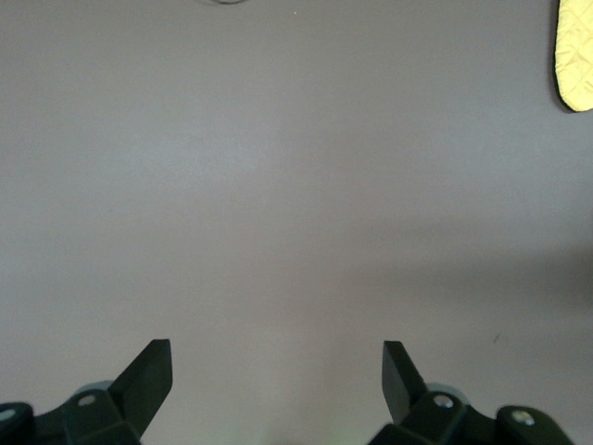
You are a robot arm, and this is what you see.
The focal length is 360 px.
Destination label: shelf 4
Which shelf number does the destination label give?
The destination label gives shelf 4.
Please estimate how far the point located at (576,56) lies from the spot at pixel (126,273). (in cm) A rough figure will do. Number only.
87
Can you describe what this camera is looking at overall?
The view shows a mostly empty, smooth grey surface with soft reflections and shadows. Two black gripper fingers reach in from the bottom corners. A yellow quilted item with a dark edge is partly visible at the upper right, and a bit of a dark curved object shows at the top edge.
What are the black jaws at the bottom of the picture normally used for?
Gripping and picking up objects.
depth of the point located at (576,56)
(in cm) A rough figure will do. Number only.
58
